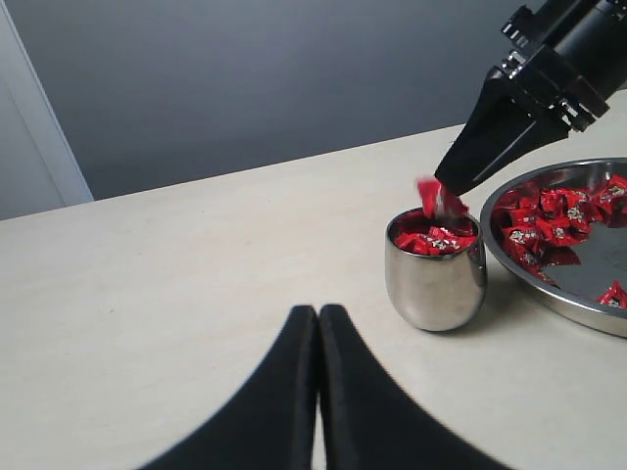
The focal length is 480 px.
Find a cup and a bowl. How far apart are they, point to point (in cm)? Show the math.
Cup: pixel (436, 279), depth ≈ 34.8 cm
Bowl: pixel (563, 300), depth ≈ 34.5 cm
Gap across the image ≈ 9.0 cm
Depth gap = 34.8 - 34.5 = 0.3 cm
Distance = √(gap across the image² + depth gap²) = √(9.0² + 0.3²) = 9.0 cm
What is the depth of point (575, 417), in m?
0.305
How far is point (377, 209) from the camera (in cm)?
56.7
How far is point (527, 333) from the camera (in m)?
0.367
